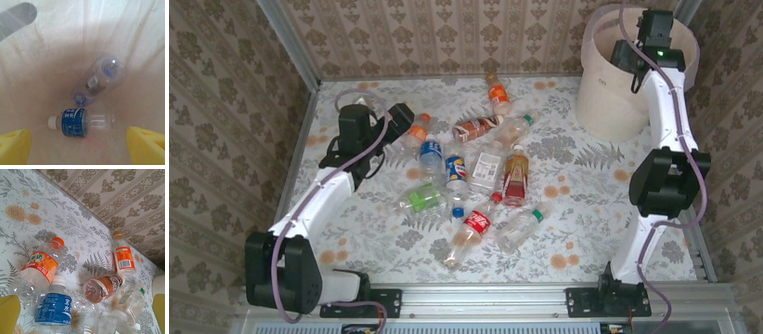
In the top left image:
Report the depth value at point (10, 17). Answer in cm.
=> Depth: 14.3 cm.
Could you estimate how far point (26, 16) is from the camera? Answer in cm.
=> Somewhere near 15.3 cm.
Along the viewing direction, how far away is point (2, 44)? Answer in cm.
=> About 15.4 cm.
